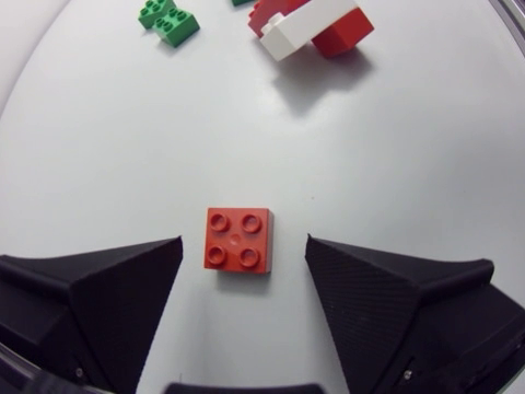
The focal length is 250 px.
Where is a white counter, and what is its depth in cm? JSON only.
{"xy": [429, 143], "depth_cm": 12.0}
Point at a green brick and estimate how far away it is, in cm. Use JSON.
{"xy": [167, 19], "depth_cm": 19.0}
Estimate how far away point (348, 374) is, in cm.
6.5
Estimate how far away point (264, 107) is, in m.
0.156
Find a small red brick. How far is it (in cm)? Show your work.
Location: (240, 240)
Endpoints: (236, 208), (236, 271)
Apparent span = 271 - 208 = 63 px
Physical span ~ 3.1 cm
Depth = focal length * physical span / apparent span = 250 * 3.1 / 63 = 12.3 cm
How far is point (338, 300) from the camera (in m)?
0.083
